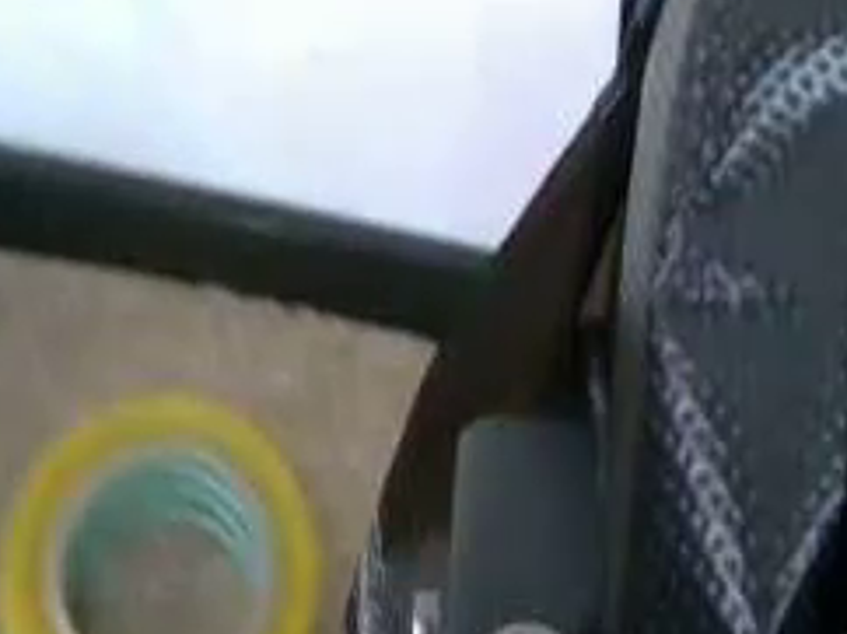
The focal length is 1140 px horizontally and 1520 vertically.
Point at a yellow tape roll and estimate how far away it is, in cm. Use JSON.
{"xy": [155, 457], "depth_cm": 46.9}
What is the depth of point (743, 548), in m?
0.093
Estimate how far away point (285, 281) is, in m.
0.531
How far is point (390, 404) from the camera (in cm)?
52.9
